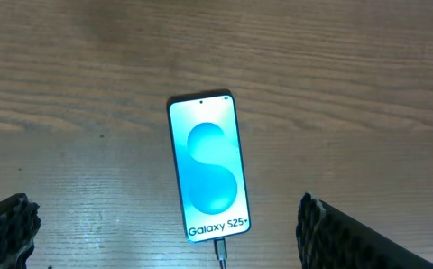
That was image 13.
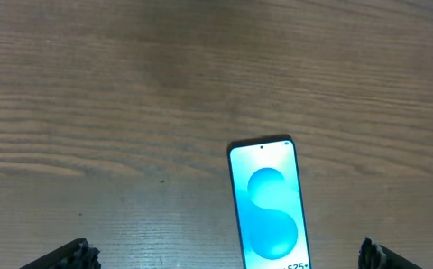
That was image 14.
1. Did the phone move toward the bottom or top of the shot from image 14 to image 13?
Top
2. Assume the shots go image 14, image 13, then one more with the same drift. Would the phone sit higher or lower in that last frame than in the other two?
Higher
